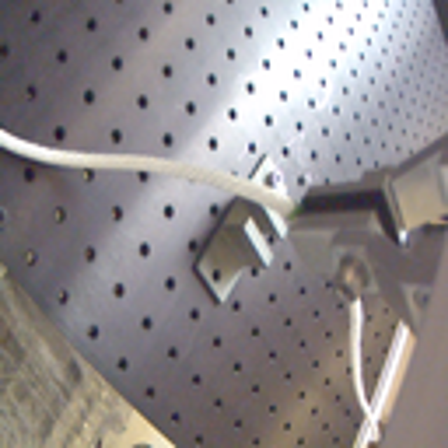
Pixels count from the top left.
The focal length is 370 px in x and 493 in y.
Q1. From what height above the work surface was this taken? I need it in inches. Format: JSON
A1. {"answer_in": 8.4}

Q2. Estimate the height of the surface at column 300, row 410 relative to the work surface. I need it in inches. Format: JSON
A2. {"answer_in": 0.0}

